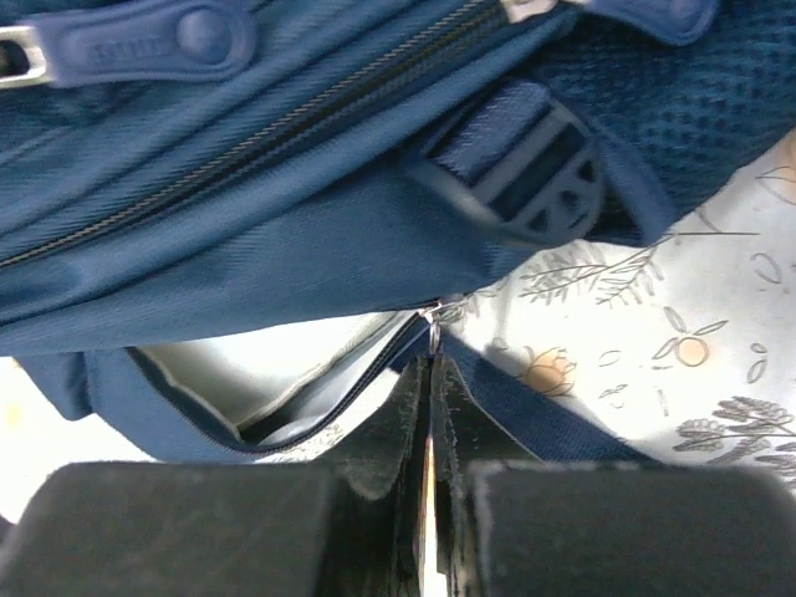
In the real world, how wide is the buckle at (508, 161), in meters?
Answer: roughly 0.038 m
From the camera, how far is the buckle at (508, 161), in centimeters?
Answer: That's 10.3 cm.
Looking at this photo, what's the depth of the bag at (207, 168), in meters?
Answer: Around 0.092 m.
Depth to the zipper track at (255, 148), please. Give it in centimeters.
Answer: It's 9.3 cm away.
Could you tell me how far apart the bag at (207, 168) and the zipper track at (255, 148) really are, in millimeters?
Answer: I get 9 mm.
